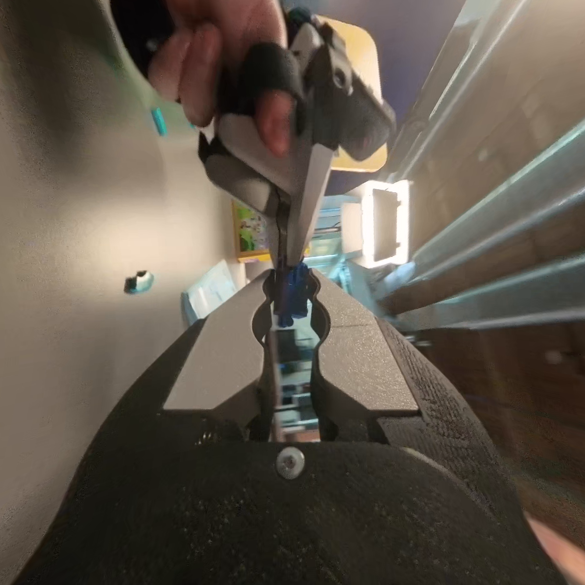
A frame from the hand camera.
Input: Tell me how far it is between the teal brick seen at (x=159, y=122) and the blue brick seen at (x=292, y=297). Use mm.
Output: It comes to 170 millimeters.
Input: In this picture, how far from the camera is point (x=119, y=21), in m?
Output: It's 0.119 meters away.
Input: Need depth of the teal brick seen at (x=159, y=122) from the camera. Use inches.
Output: Depth: 7.1 inches.
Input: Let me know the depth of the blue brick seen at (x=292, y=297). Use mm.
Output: The depth is 129 millimeters.
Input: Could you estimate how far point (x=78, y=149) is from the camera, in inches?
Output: I'd say 4.1 inches.
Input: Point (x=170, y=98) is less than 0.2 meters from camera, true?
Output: yes
